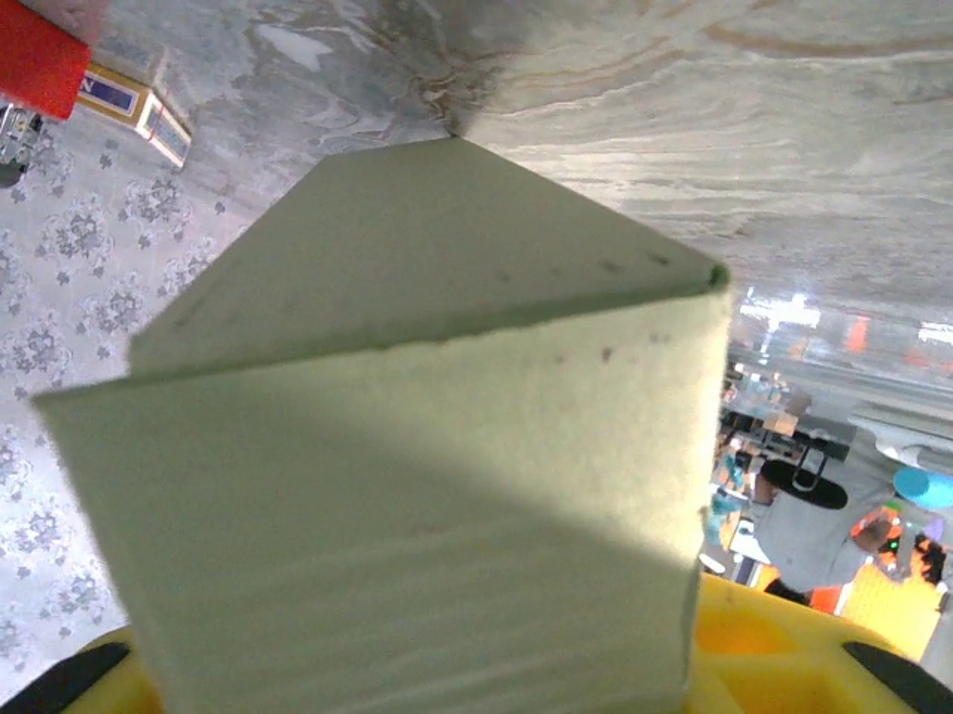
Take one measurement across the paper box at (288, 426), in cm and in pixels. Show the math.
Physical size: about 4.8 cm
Edges: (46, 426), (715, 426)
Apparent size = 715 - 46 = 669 px
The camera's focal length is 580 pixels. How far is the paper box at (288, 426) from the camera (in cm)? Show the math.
Depth = focal length * physical size / apparent size = 580 * 4.8 / 669 = 4.2 cm
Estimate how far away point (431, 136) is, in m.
0.178
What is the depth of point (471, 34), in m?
0.109
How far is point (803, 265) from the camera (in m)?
0.168
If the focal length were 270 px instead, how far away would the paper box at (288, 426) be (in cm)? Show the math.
Depth = focal length * physical size / apparent size = 270 * 4.8 / 669 = 1.9 cm
